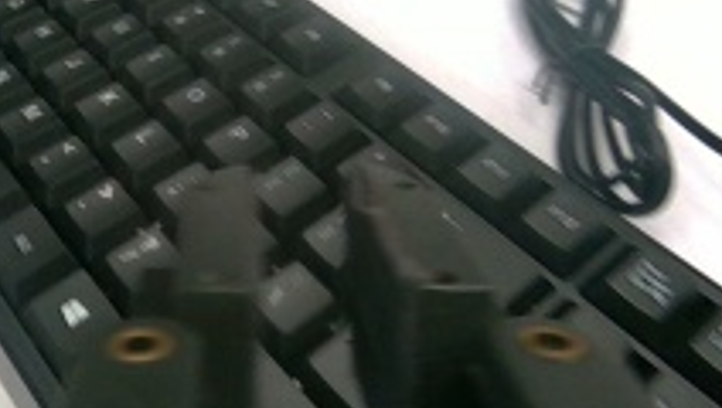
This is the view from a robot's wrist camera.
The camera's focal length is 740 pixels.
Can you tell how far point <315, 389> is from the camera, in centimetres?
The camera is 14.9 cm from point <315, 389>.
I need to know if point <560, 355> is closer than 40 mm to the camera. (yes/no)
No.
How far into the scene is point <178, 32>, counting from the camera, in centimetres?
Close to 20.8 cm.
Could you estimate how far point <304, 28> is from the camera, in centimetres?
Somewhere near 21.4 cm.
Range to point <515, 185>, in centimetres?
About 18.3 cm from the camera.
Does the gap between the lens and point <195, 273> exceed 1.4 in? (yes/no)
Yes.
